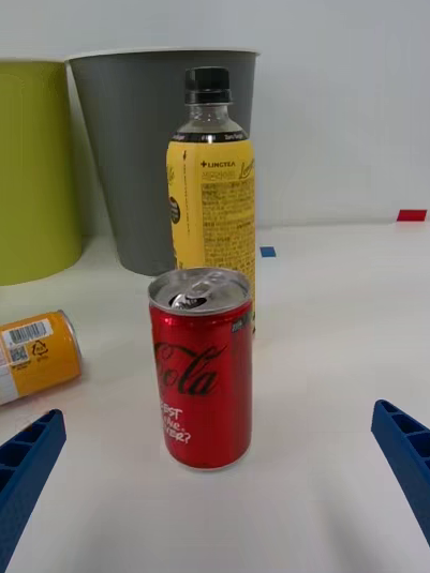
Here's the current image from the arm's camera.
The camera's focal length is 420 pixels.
The distance from point (308,529) to the red can near (202,368) is 3.7 in.
The distance from point (194,542) to point (31,547) is 3.1 in.
The distance from point (279,19) to point (349,403) is 18.6 in.
The distance from point (23,240) to point (100,551) is 14.2 in.
Point (100,551) sits 7.7 in from the camera.
